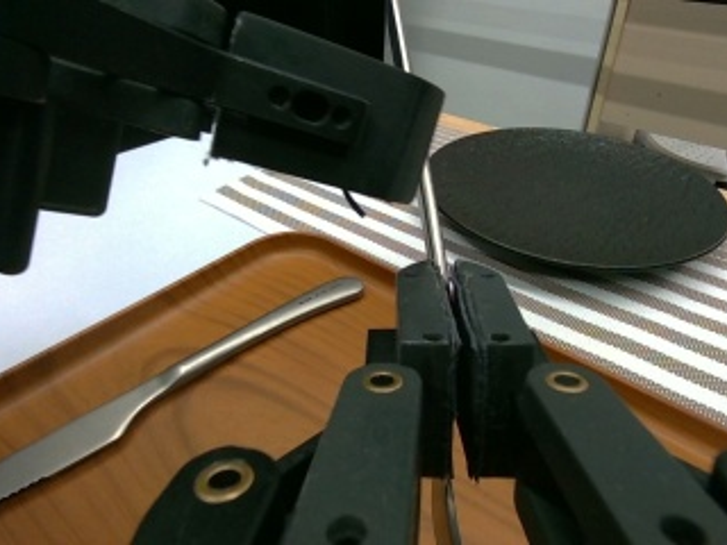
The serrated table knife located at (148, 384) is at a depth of 22.5 cm.
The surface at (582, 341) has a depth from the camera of 24.6 cm.
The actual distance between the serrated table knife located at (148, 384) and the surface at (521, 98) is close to 143.7 cm.
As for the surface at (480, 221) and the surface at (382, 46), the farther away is the surface at (382, 46).
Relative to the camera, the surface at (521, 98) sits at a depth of 142.2 cm.
